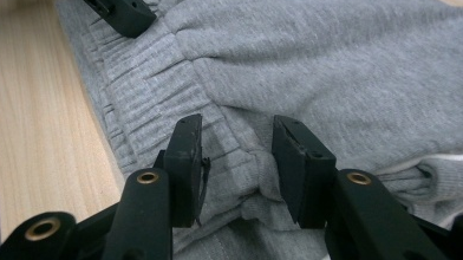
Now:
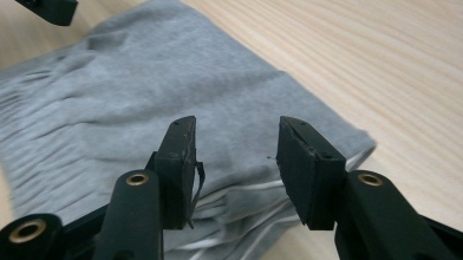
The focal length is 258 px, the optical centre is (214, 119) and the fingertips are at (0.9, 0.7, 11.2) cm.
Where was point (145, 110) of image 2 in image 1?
[285, 46]
